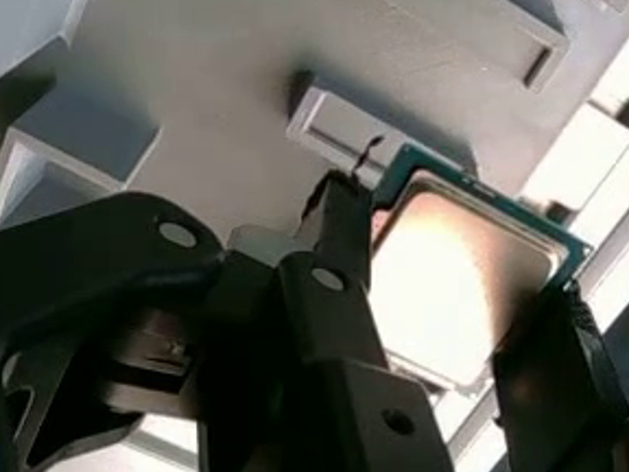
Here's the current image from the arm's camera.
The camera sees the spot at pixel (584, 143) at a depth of 27.4 cm.
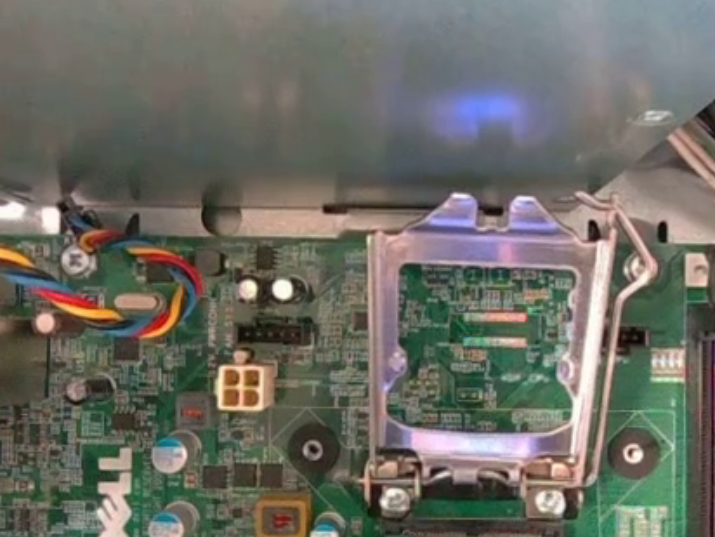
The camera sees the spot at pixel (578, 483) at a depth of 15.0 cm.
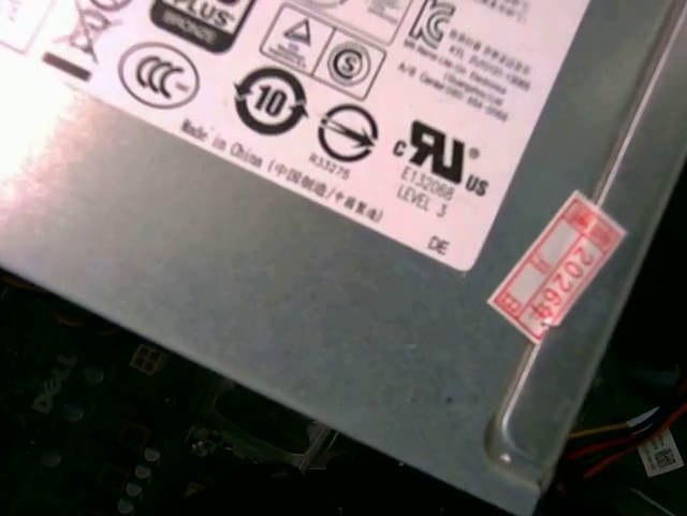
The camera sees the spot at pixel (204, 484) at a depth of 17.0 cm.
